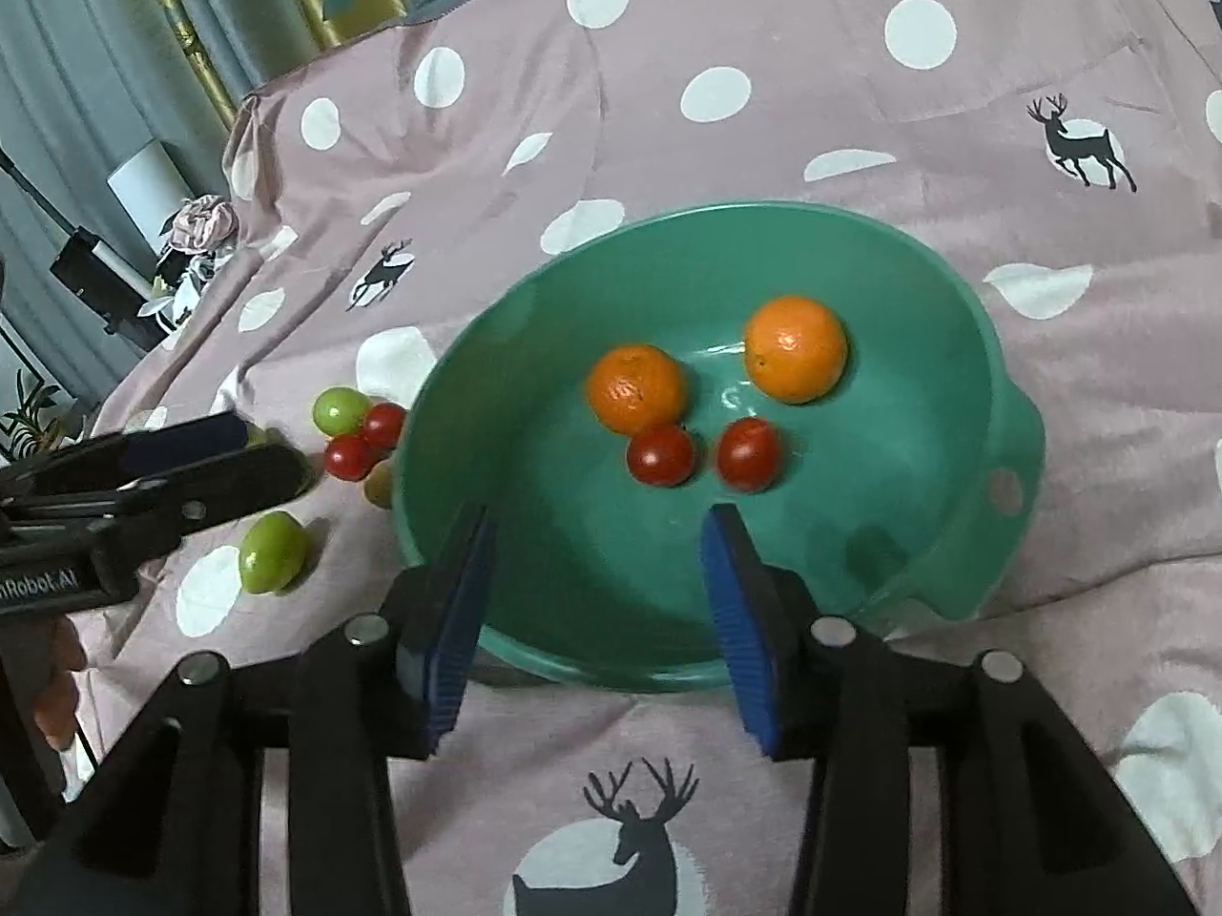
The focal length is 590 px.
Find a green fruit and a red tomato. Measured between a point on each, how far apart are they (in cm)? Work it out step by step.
Green fruit: pixel (273, 551), depth ≈ 26.7 cm
Red tomato: pixel (659, 456), depth ≈ 23.7 cm
Gap in the image plane ≈ 20.8 cm
Depth gap = 26.7 - 23.7 = 3.0 cm
Distance = √(gap in the image plane² + depth gap²) = √(20.8² + 3.0²) = 21.0 cm
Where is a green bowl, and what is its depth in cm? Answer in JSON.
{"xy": [903, 495], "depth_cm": 19.9}
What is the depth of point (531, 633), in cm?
17.7
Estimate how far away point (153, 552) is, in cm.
10.4
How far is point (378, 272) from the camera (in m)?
0.516
